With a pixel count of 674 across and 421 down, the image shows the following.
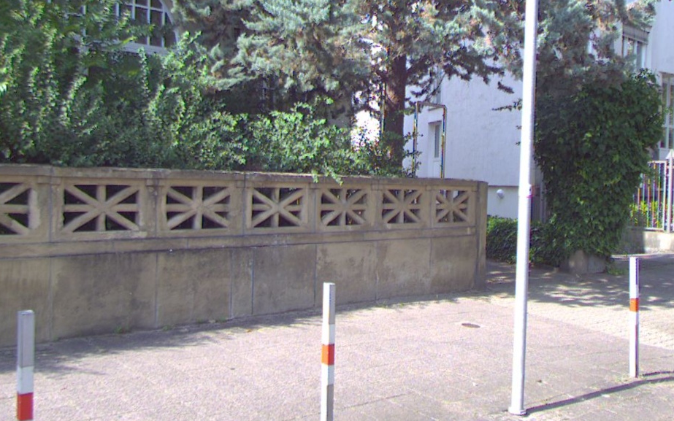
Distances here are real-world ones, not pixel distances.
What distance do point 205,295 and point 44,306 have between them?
1.49 meters

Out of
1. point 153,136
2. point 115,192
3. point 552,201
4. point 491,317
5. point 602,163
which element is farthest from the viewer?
point 552,201

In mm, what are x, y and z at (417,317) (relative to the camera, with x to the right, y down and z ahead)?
(816, 1044, 7368)

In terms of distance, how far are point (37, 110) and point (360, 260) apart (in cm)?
371

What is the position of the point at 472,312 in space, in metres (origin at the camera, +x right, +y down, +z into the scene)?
(1.45, 1.06, 7.83)

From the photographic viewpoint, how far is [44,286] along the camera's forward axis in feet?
18.9

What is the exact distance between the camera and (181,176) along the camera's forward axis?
656 cm

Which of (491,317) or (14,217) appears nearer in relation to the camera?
(14,217)

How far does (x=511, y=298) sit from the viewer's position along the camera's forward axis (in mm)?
8843

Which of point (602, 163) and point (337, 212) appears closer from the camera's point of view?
point (337, 212)

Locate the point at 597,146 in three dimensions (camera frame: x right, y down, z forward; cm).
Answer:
(387, -91, 1077)

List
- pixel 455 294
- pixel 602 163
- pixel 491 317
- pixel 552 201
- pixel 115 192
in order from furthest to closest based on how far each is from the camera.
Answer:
pixel 552 201
pixel 602 163
pixel 455 294
pixel 491 317
pixel 115 192

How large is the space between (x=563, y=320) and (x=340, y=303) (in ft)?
7.79

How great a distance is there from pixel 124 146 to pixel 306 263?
2182 millimetres

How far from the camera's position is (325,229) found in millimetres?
7759

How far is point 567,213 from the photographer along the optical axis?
11.3 m

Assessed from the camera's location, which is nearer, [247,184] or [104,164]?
[104,164]

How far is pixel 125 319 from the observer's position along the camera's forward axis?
20.2 ft

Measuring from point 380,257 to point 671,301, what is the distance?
3844 millimetres

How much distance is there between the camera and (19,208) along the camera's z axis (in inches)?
222

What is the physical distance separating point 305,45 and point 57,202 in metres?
2.71

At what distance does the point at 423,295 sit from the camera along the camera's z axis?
28.4 feet

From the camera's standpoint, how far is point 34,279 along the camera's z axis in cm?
569
